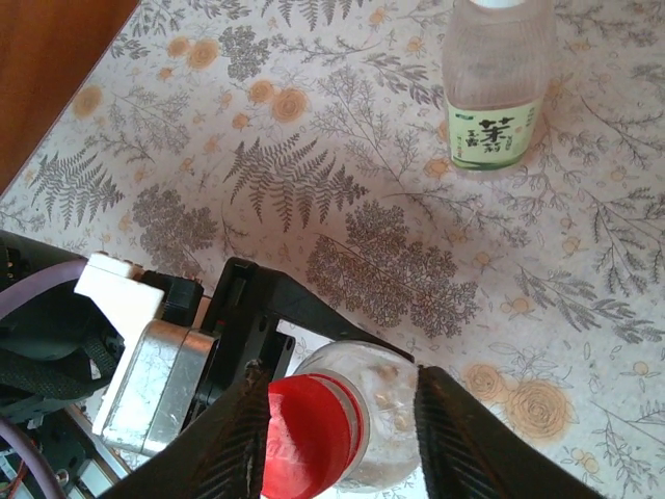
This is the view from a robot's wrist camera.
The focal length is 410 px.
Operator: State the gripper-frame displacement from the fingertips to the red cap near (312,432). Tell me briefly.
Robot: 0.8 cm left, 1.5 cm down and 0.0 cm back in the hand's frame.
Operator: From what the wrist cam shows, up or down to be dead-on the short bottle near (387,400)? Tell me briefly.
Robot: Needs to go down.
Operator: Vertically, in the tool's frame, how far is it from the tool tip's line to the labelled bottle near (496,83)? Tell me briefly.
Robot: 5.5 cm up relative to the gripper axis.
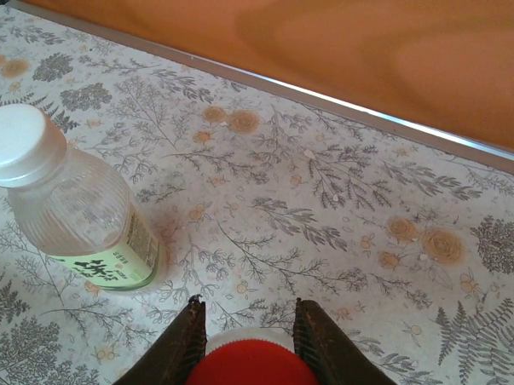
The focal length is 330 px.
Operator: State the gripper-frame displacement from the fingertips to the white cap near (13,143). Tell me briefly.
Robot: 10.7 cm left, 3.0 cm up and 7.6 cm forward in the hand's frame.
